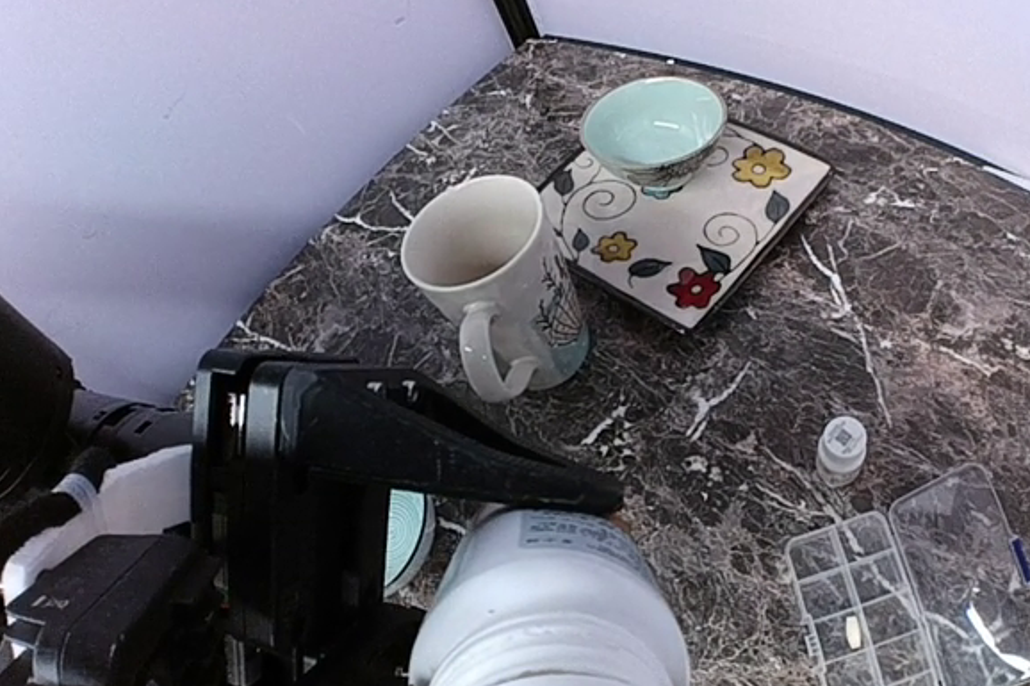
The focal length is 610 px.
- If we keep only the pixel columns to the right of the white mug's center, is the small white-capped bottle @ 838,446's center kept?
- yes
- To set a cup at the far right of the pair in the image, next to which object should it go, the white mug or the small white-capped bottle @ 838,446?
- the small white-capped bottle
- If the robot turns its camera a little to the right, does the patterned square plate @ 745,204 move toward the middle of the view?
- yes
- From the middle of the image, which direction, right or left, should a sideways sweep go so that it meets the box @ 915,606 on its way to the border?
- right
